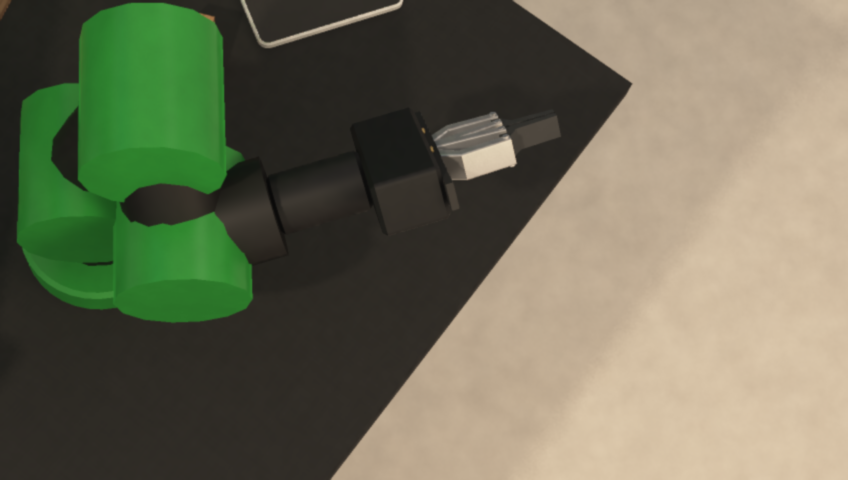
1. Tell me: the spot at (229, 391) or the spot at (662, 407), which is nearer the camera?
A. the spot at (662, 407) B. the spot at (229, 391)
B
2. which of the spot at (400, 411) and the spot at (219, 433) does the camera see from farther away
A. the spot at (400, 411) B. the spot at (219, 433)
A
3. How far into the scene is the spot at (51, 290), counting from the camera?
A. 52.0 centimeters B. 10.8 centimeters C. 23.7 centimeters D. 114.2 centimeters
D
